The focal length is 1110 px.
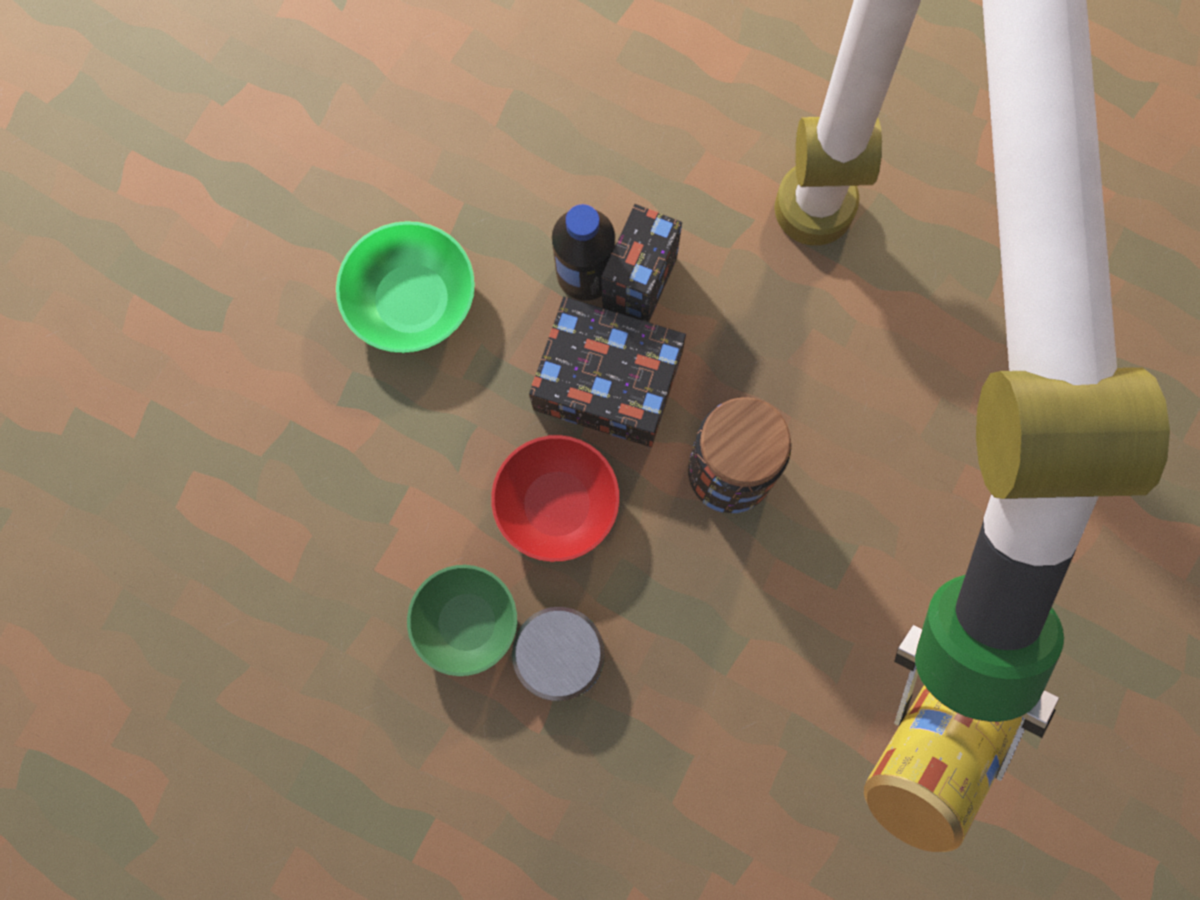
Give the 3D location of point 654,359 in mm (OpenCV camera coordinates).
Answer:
(51, -86, 1050)

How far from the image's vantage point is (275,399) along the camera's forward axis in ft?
3.642

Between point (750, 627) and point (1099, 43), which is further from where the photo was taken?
point (1099, 43)

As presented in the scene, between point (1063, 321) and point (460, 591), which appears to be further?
point (460, 591)

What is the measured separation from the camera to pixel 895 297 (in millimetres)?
1126

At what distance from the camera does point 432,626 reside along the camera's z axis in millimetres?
1051

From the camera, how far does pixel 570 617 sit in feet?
3.360

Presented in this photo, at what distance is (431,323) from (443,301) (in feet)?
0.085

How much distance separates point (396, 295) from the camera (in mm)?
1128

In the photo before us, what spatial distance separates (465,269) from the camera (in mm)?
1105

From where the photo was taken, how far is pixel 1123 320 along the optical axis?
111.7 centimetres

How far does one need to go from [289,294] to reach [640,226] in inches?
14.52

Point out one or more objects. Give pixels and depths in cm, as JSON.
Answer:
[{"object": "can", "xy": [558, 653], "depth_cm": 101.7}, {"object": "jar", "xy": [739, 454], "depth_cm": 95.1}]

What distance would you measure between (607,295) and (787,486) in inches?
10.07

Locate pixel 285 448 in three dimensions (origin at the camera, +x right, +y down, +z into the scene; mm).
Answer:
(-311, -1, 1099)

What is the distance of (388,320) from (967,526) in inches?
23.86

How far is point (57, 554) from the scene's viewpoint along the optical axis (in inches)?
42.46

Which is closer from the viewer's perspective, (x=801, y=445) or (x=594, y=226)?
(x=594, y=226)
